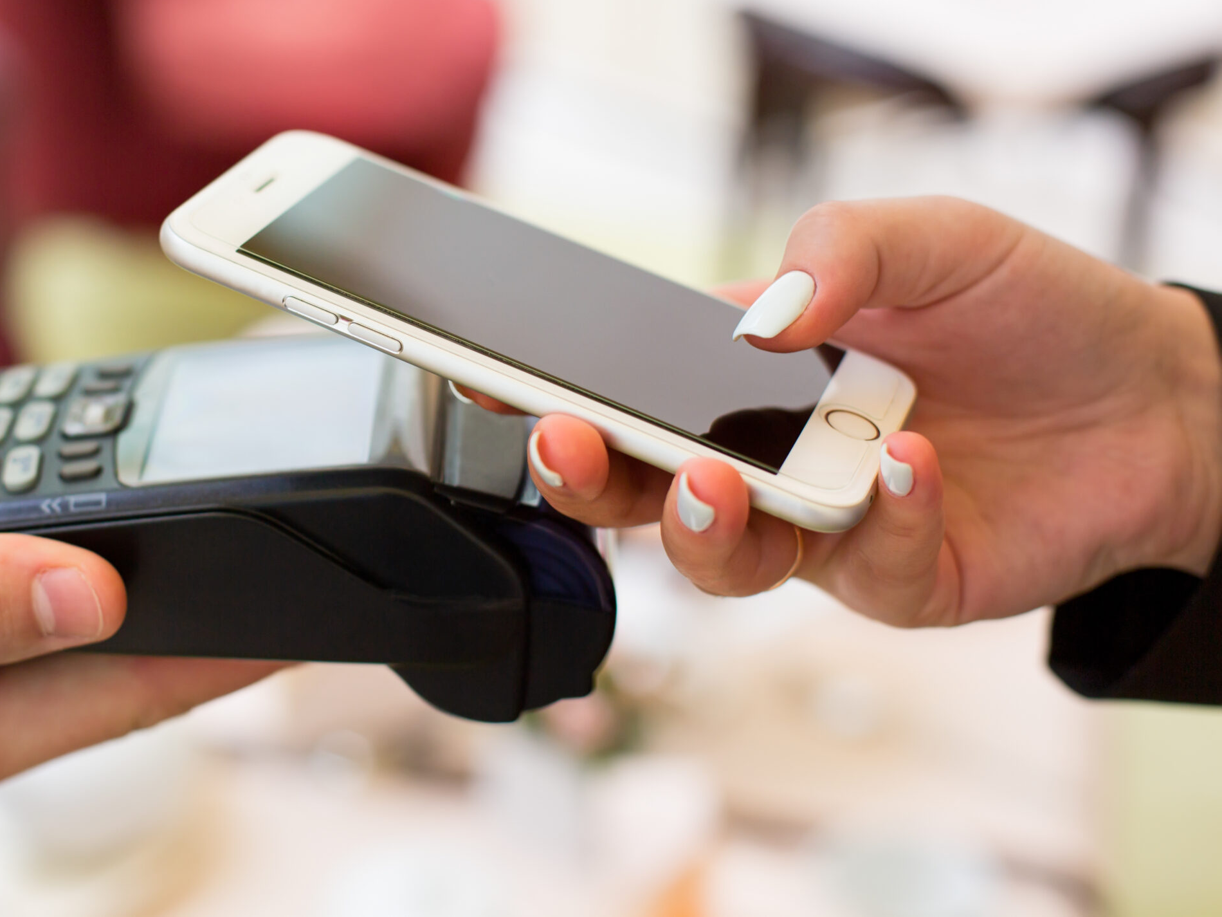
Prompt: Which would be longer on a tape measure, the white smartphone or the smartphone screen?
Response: The white smartphone, at its longest.

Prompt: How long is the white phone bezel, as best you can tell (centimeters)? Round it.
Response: Somewhere around 13 centimeters.

